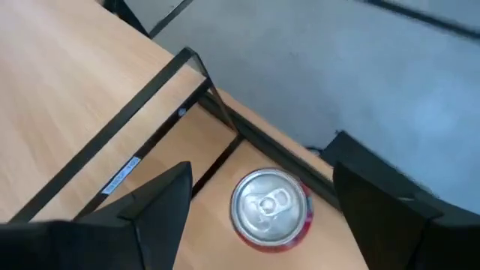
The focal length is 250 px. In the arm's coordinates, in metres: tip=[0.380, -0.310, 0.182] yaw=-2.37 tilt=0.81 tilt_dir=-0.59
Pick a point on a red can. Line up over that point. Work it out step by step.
Red can: at (271, 207)
Spot straight below the gripper: (273, 198)
Error right in the picture ≈ -0.002 m
Error up in the picture ≈ -0.005 m
Picture right, in the arm's axes = (cos(yaw), sin(yaw)) = (cos(-2.37), sin(-2.37)) = (-0.717, -0.697)
Picture up, in the arm's axes = (-sin(yaw), cos(yaw)) = (0.697, -0.717)
Move = error right * picture right + error up * picture up = -0.002 * (-0.717, -0.697) + (-0.005) * (0.697, -0.717) = (-0.002, 0.005) m
Target = tip + move = (0.380, -0.310) + (-0.002, 0.005) = (0.378, -0.305) m
Length of the move = sqrt((-0.002)^2 + 0.005^2) = 0.005 m
Lined up before moving (within 0.02 m)? 0.005 < 0.02, so yes
